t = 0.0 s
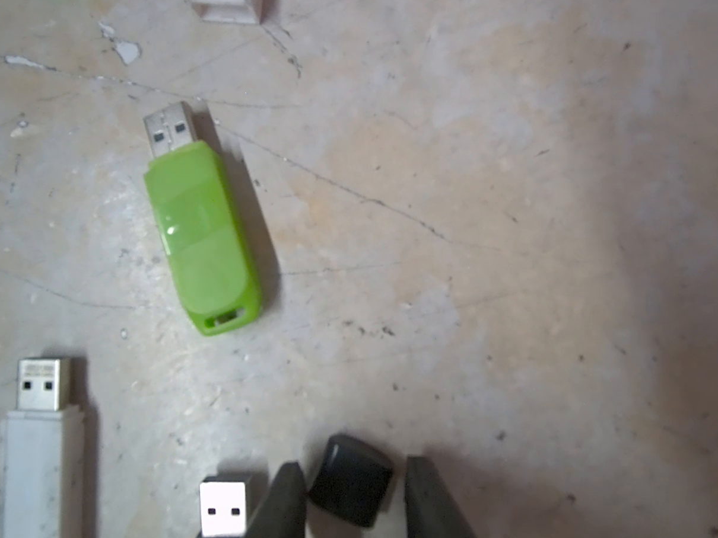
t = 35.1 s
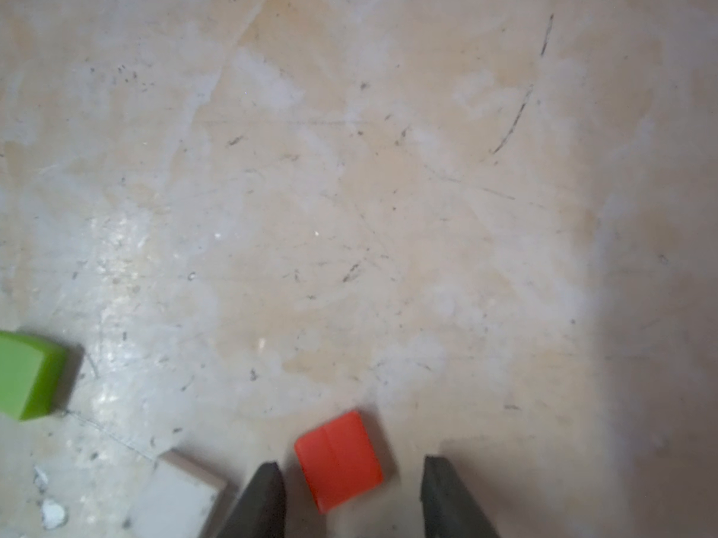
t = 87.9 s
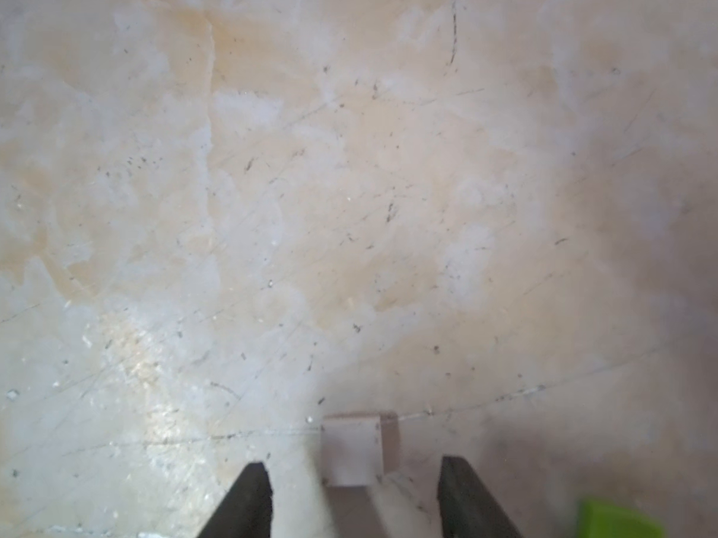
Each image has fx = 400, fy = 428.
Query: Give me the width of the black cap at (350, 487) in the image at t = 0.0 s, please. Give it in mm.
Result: The black cap at (350, 487) in the image at t = 0.0 s: about 17 mm.
